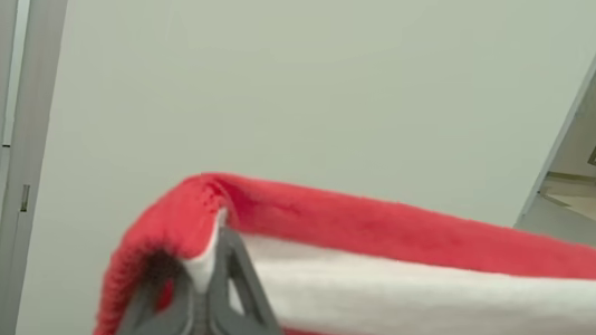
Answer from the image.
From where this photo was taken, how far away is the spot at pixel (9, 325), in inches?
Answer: about 24 in
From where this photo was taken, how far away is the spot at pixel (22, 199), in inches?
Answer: about 23 in
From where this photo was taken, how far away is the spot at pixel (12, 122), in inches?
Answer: about 22 in
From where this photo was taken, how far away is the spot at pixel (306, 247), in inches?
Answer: about 4 in
